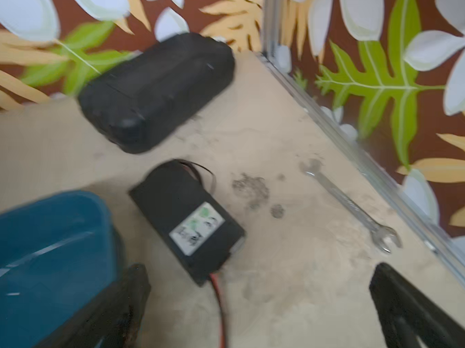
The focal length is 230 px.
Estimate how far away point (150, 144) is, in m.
0.34
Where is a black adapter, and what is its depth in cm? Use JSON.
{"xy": [196, 227], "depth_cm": 25.5}
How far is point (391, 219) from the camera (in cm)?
29.5
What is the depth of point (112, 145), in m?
0.36
